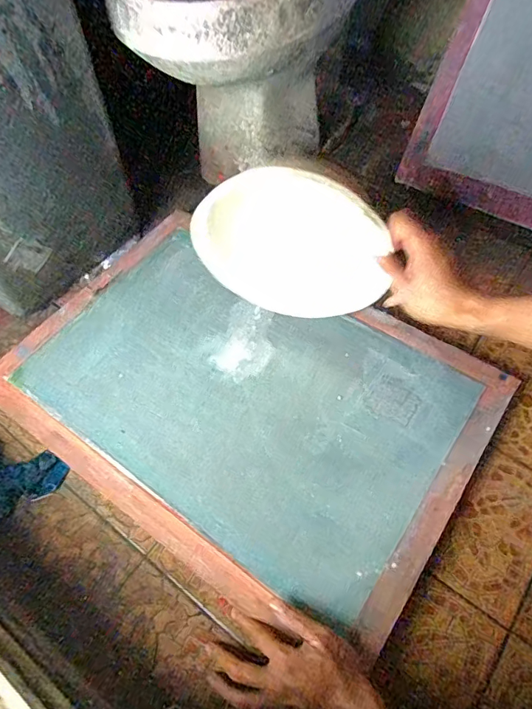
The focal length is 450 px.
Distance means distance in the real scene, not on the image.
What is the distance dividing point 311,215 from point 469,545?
1.446ft

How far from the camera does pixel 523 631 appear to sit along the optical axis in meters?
0.495

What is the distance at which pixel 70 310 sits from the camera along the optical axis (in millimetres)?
787

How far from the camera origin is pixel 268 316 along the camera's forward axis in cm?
72.1

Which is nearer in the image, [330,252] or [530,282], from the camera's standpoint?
[330,252]

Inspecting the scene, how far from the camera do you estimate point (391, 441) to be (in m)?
0.601

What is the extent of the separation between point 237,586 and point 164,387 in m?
0.293

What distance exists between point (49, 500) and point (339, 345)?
0.465 metres

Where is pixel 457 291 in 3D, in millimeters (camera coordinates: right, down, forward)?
(186, -61, 438)

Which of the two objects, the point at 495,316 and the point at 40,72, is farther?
the point at 40,72

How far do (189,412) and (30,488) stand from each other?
9.37 inches

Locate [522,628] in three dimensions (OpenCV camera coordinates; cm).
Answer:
(29.0, 31.0, 49.7)

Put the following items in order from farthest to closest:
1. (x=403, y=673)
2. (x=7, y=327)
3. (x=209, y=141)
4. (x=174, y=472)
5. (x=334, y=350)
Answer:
(x=209, y=141)
(x=7, y=327)
(x=334, y=350)
(x=174, y=472)
(x=403, y=673)

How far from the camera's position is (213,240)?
573 millimetres

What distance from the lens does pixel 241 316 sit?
0.731 meters

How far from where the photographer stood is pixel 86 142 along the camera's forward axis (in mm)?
711

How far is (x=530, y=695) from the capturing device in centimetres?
46.2

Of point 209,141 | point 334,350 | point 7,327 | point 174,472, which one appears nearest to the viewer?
point 174,472

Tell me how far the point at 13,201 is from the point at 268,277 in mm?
385

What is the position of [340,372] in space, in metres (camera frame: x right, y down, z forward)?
(0.110, 0.028, 0.665)

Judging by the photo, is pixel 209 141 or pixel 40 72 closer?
pixel 40 72

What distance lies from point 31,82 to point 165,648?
71.4 centimetres

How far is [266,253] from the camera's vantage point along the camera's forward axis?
566mm
